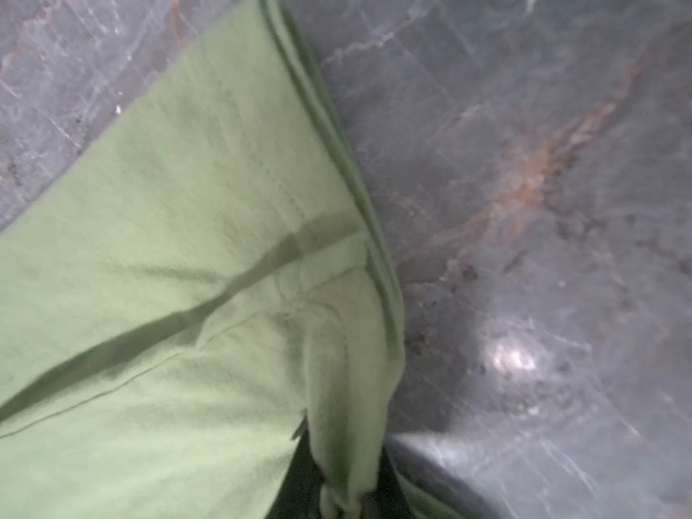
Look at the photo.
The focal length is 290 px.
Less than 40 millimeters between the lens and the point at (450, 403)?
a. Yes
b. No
b
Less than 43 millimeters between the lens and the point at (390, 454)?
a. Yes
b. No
b
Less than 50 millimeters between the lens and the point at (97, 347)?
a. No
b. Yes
a
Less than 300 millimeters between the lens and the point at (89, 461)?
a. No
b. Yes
b
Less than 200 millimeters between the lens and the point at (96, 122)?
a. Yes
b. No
a
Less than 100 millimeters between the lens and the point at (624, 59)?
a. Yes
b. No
a
